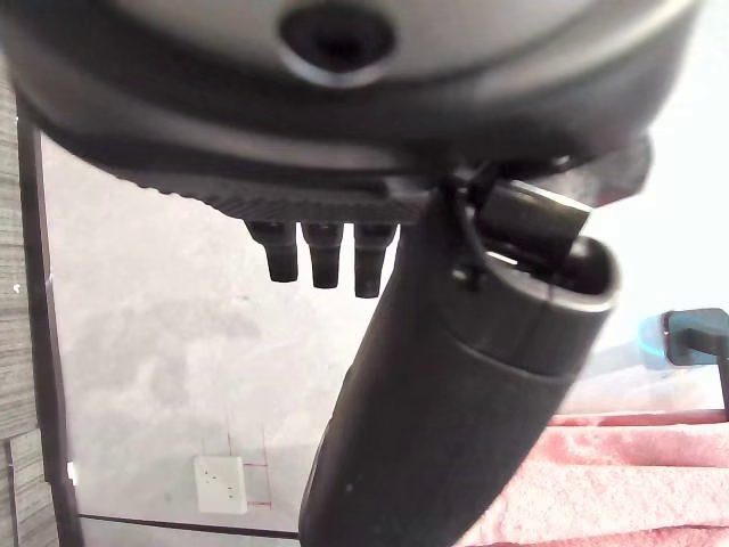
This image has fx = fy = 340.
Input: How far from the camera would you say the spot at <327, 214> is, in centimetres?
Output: I'd say 7.3 cm.
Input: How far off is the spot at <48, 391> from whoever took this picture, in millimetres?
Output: It's roughly 705 mm from the lens.
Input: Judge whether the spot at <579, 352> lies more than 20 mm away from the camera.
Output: Yes.
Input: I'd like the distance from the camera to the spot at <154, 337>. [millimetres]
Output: About 619 mm.
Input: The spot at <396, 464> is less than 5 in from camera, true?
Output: Yes.
